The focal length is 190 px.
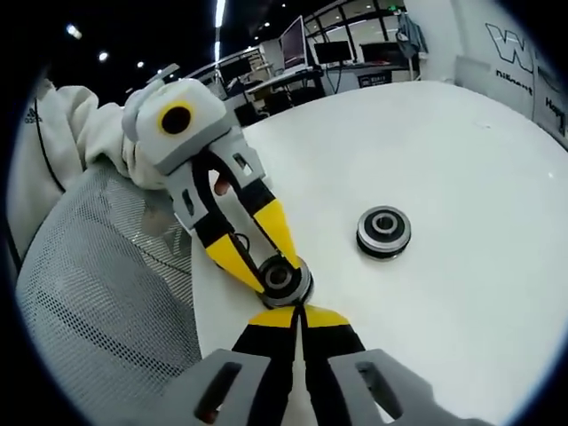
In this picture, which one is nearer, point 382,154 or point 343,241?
point 343,241

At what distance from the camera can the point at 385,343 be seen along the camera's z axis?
88 millimetres

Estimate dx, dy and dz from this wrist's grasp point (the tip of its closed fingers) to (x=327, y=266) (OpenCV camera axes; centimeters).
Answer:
(2.3, -2.4, 1.5)

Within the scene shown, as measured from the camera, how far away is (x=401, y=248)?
0.383ft

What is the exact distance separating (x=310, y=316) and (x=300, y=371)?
0.046 metres

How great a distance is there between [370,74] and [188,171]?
2.287 m

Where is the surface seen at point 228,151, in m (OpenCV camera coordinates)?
(-0.053, -0.055, 0.142)

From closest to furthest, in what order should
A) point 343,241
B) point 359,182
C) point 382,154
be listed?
point 343,241, point 359,182, point 382,154

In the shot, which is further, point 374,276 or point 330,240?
point 330,240

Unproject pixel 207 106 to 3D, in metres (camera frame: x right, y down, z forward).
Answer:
(-0.066, -0.086, 0.115)

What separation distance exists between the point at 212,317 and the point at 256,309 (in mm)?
45

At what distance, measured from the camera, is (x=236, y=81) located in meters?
2.894

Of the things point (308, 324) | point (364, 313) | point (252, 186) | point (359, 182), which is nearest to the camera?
point (308, 324)

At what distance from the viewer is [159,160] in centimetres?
12.0

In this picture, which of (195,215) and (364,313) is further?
(195,215)

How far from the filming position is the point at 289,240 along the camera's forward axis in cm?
12.5

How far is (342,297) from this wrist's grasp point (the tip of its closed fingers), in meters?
0.032

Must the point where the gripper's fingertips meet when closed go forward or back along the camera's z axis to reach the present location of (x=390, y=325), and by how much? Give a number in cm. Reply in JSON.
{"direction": "back", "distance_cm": 3.1}

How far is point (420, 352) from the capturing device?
2.87 inches

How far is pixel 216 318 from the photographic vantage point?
13.6 centimetres

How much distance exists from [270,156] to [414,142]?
23.8 cm

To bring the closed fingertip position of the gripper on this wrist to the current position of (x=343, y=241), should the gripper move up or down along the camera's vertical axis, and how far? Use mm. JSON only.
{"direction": "up", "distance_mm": 42}

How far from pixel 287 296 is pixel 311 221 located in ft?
0.271

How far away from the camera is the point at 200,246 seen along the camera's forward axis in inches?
8.13

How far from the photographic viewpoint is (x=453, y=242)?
112mm

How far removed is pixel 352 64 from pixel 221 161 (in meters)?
2.648

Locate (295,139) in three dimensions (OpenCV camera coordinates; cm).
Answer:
(0.5, -14.6, 32.9)
